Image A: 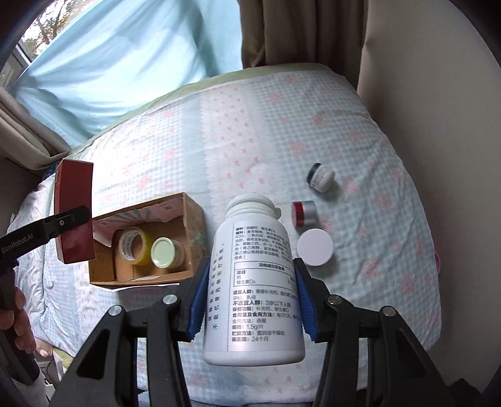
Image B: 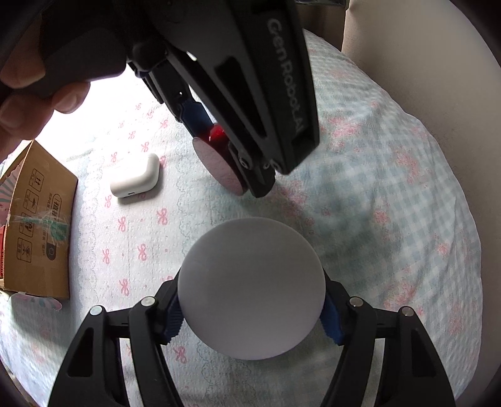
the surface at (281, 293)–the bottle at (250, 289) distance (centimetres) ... 1.3
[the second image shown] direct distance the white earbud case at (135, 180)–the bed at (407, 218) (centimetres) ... 26.6
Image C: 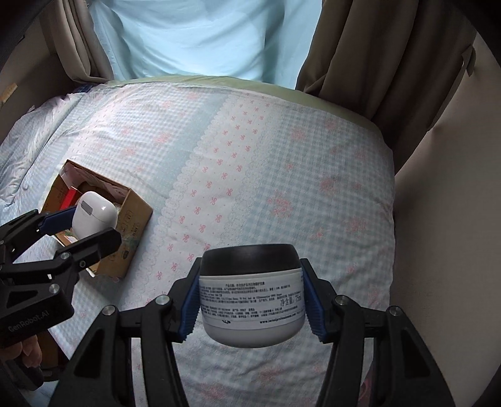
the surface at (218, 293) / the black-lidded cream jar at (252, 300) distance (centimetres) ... 1.6
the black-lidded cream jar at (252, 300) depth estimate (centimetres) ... 7.7
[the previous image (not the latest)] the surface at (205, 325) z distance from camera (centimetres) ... 6.9
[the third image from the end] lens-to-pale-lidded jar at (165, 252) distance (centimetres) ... 38.9
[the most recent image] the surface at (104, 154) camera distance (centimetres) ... 44.8
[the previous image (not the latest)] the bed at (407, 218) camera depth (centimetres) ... 14.2
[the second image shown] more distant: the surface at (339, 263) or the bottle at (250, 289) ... surface at (339, 263)
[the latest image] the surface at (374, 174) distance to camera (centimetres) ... 42.2
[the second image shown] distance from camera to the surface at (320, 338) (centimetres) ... 11.4
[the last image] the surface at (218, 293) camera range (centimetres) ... 8.2
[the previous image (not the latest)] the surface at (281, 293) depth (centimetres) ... 7.4
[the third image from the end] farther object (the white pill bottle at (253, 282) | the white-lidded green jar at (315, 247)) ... white-lidded green jar
